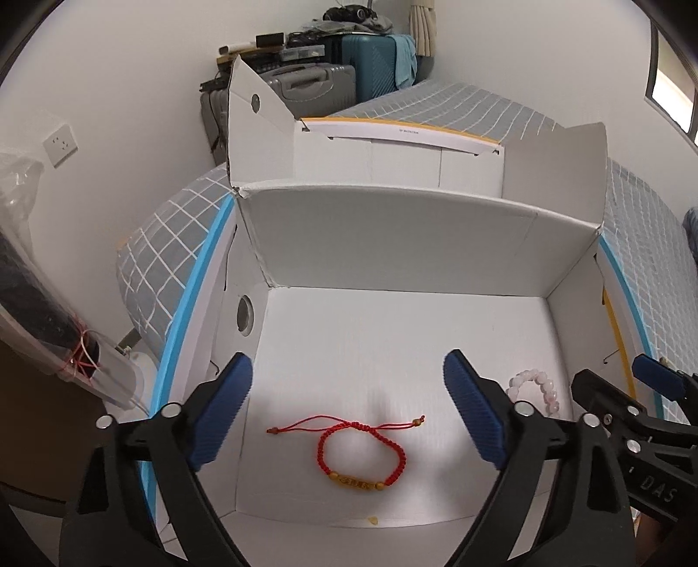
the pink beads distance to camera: 20.3 cm.
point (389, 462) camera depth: 17.3 cm.
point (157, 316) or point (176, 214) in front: Point (157, 316).
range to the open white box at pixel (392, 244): 21.2 cm.
